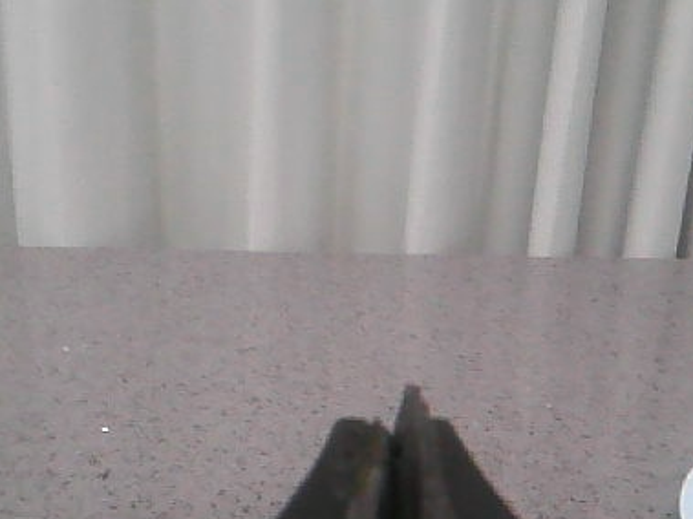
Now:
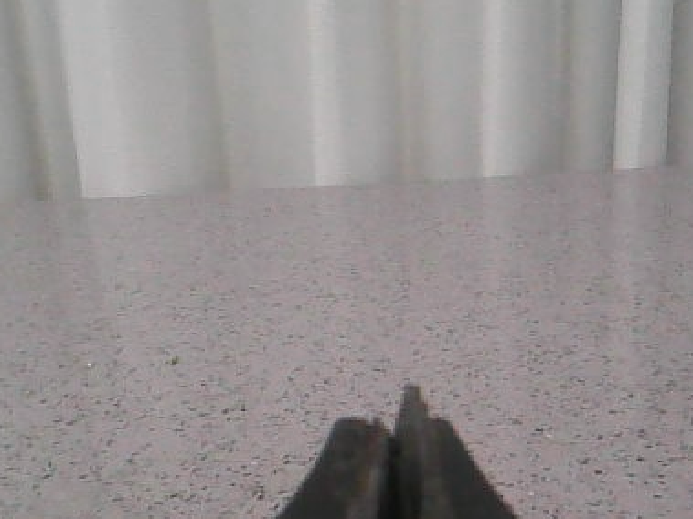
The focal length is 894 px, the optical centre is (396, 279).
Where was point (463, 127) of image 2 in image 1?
[392, 205]
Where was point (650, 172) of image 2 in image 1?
[560, 262]
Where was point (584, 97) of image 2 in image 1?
[505, 188]
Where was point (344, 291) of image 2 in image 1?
[267, 394]
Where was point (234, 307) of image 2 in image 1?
[163, 407]
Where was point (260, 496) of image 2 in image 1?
out of view
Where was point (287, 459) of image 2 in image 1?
out of view
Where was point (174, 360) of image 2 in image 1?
[104, 472]
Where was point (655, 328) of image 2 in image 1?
[541, 464]
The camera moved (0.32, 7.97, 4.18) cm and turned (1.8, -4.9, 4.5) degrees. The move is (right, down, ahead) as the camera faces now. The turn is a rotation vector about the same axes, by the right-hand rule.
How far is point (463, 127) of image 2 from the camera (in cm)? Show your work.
Same point in image 1: (392, 205)
Lens distortion: small
With the camera's turn undone = (392, 205) rotated by (-1.8, 4.9, -4.5) degrees = (464, 231)
Shift in y = 231 - 127 = 104 px
Pixels from centre = 231 - 279 = -48 px
Depth = (focal length * move down - pixels from centre * move ahead) / shift = (894 * 7.97 - (-48) * 4.18) / 104 = (7125.18 - (-200.64)) / 104 = 7325.82 / 104 = 70.4 cm
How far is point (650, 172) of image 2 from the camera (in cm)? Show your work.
Same point in image 1: (560, 262)
Lens distortion: small
With the camera's turn undone = (560, 262) rotated by (-1.8, 4.9, -4.5) degrees = (640, 274)
Shift in y = 274 - 172 = 102 px
Pixels from centre = 274 - 279 = -5 px
Depth = (focal length * move down - pixels from centre * move ahead) / shift = (894 * 7.97 - (-5) * 4.18) / 102 = (7125.18 - (-20.9)) / 102 = 7146.08 / 102 = 70.1 cm
